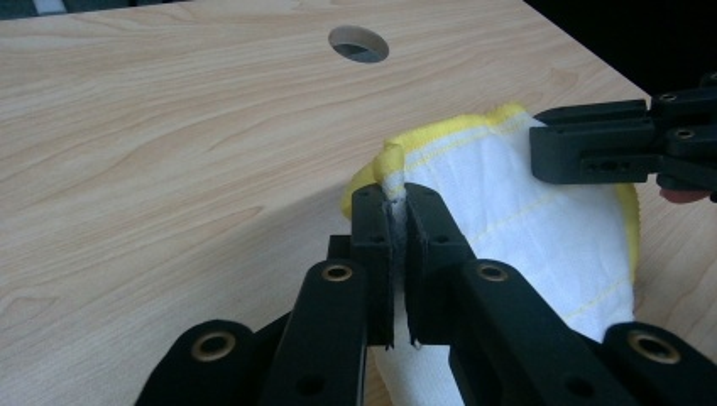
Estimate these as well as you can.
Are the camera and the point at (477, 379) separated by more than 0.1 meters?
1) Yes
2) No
2)

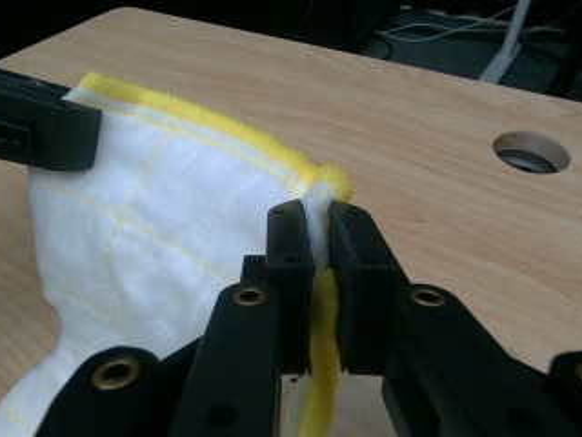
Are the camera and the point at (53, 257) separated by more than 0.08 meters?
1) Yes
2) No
1)

